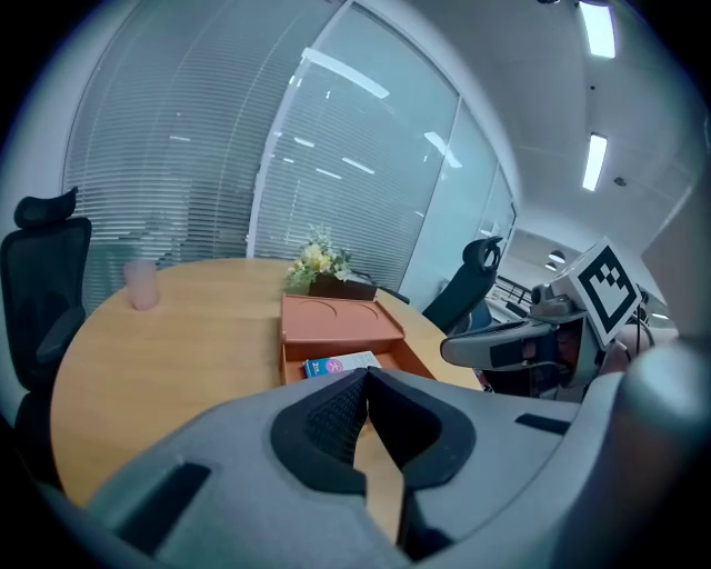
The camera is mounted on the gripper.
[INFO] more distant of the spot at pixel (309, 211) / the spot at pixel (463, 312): spot at pixel (309, 211)
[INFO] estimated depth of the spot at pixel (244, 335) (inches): 11.2
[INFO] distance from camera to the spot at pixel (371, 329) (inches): 12.9
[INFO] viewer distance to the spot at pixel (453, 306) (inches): 26.2
